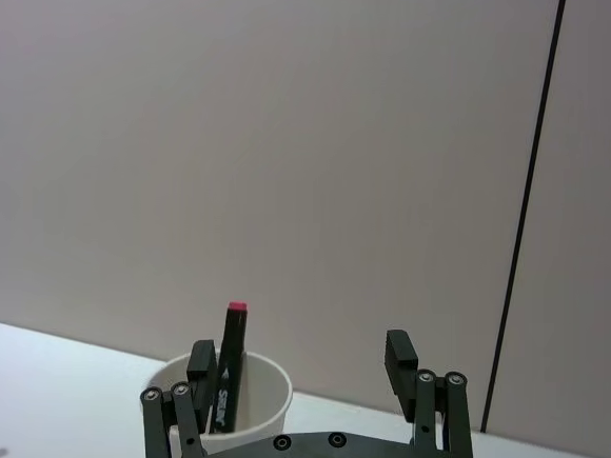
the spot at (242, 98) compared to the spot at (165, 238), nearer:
the spot at (242, 98)
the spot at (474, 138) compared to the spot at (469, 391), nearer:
the spot at (474, 138)
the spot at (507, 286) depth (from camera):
0.35 m
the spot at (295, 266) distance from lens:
0.39 m
